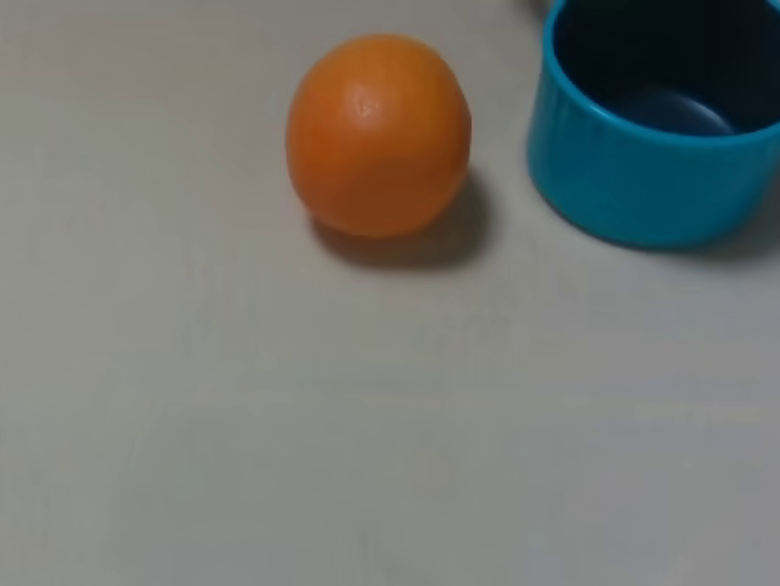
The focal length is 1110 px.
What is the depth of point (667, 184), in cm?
40.5
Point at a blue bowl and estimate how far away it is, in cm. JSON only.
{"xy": [610, 142], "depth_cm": 39.8}
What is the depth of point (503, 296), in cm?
42.8
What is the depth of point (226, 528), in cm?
37.1
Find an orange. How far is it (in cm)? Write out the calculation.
Position in the image: (377, 129)
Edge pixels: (378, 35), (378, 236)
Size in pixels = 236 - 35 = 201 px
Physical size ~ 6.9 cm
Depth = focal length * physical size / size in pixels = 1110 * 6.9 / 201 = 38.1 cm
